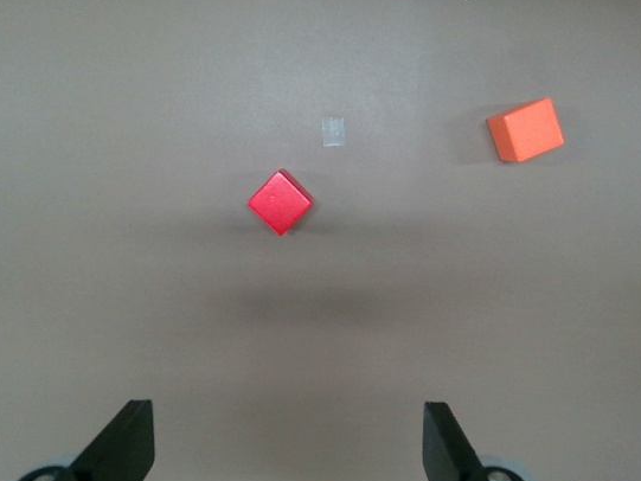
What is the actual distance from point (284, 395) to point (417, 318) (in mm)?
186

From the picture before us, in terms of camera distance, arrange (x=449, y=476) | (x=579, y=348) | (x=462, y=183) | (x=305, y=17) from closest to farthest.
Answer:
(x=449, y=476) → (x=305, y=17) → (x=462, y=183) → (x=579, y=348)

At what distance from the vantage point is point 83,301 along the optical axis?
1.760 ft

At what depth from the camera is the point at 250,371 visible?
1.819 feet

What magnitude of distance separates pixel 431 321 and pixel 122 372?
0.377 metres

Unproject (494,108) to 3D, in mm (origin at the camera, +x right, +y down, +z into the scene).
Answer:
(189, -144, 498)

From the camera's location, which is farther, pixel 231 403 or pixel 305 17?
pixel 231 403

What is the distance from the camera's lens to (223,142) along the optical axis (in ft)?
1.650

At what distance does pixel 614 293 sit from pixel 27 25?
71.9 centimetres

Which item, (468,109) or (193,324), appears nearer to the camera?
(468,109)

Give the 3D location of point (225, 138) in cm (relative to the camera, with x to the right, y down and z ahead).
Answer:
(-10.4, -11.2, 50.2)

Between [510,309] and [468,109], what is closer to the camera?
[468,109]

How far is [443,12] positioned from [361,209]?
0.224 meters

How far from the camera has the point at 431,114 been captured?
498 millimetres

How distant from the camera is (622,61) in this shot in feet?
1.603

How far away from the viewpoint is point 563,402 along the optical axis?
56.5 cm

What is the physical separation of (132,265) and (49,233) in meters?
0.100

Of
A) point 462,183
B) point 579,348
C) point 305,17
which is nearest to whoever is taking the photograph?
point 305,17

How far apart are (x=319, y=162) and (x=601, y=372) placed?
427mm

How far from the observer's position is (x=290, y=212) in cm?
47.0

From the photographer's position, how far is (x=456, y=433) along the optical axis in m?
0.126

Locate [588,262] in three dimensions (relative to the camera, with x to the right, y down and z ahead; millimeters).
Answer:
(311, 25, 531)

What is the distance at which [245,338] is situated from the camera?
546mm
